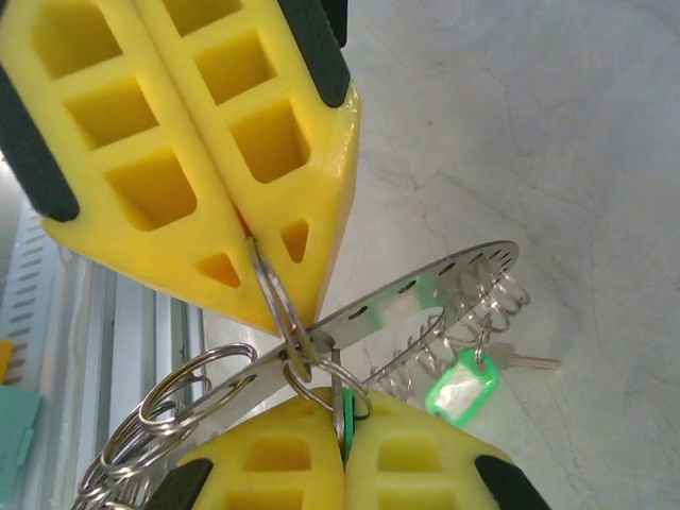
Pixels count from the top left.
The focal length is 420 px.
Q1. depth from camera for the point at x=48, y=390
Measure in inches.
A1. 10.0

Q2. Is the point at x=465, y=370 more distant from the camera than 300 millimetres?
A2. no

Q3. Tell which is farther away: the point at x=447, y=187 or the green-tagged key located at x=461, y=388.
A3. point at x=447, y=187

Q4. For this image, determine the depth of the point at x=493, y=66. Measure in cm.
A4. 30.2

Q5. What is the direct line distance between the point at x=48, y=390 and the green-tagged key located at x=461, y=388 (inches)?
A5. 9.6

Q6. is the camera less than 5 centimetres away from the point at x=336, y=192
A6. no

